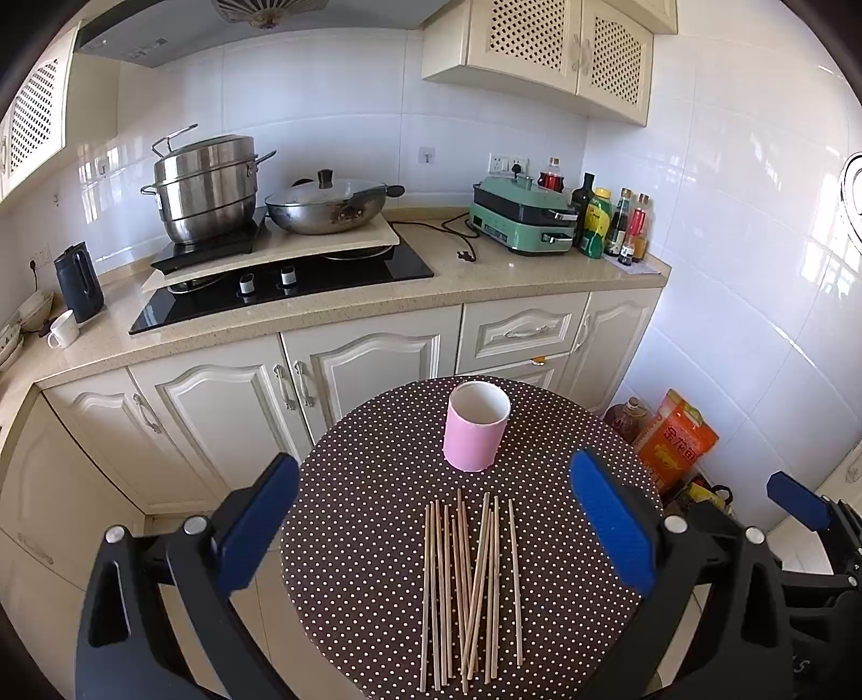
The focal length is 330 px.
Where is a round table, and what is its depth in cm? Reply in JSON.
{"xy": [345, 571], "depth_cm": 33.9}
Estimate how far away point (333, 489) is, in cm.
43.2
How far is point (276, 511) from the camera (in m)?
0.089
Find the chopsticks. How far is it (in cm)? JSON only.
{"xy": [469, 585], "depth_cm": 32.8}
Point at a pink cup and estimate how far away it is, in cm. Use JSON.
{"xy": [477, 434], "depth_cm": 40.8}
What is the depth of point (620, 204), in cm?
92.0
